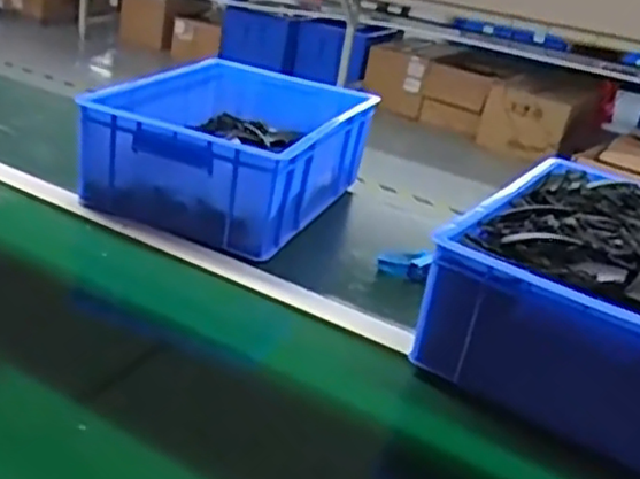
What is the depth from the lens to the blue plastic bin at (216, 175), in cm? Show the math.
Edge pixels: (76, 101), (360, 168)
Actual size across the view ≈ 40.9 cm
Apparent size = sqrt((360 - 76)^2 + (168 - 101)^2) = 292 px
Focal length ≈ 780 px
Depth = focal length * actual size / apparent size = 780 * 40.9 / 292 = 109.3 cm
